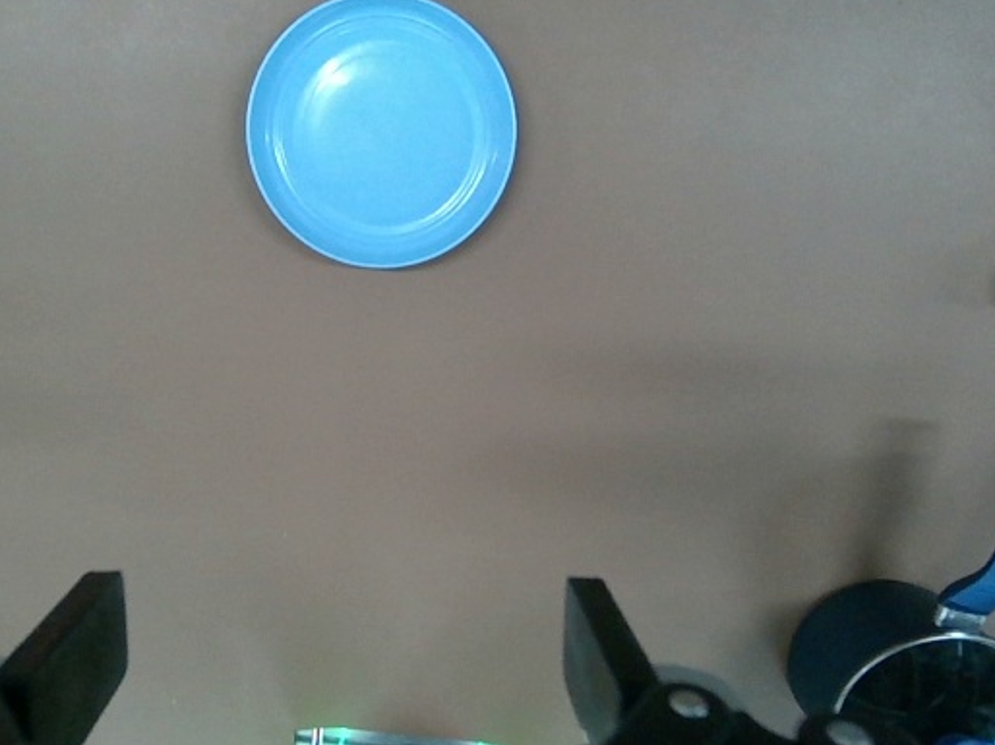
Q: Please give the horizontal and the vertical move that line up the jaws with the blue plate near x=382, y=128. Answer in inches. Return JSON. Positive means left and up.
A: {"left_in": 0.0, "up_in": 6.2}
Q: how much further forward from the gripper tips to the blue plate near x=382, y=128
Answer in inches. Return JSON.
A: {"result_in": 16.5}
